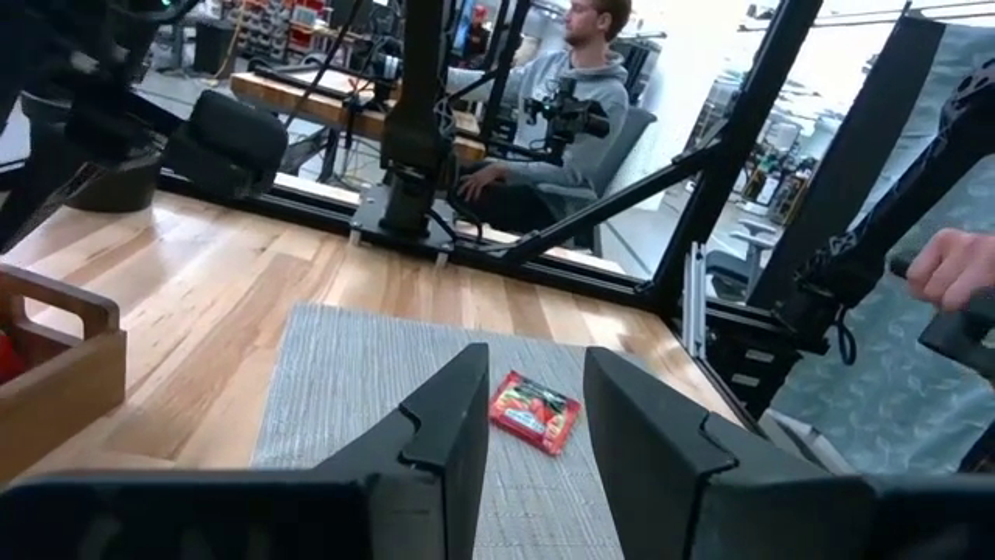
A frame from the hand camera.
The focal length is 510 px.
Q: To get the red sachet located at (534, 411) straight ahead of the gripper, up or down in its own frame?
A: down
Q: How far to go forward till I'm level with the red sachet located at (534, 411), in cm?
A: roughly 24cm
